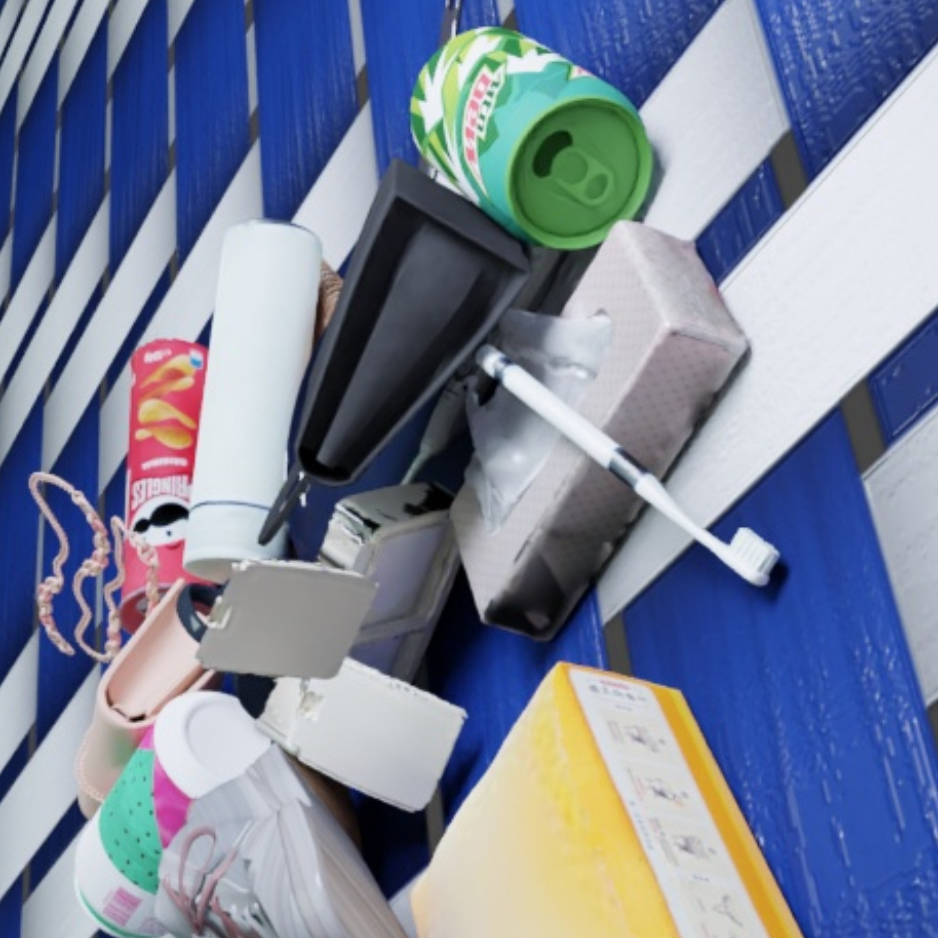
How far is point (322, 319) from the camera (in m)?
1.237
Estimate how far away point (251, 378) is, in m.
1.161
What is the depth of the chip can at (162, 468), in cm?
137.7
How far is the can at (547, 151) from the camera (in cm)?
94.9
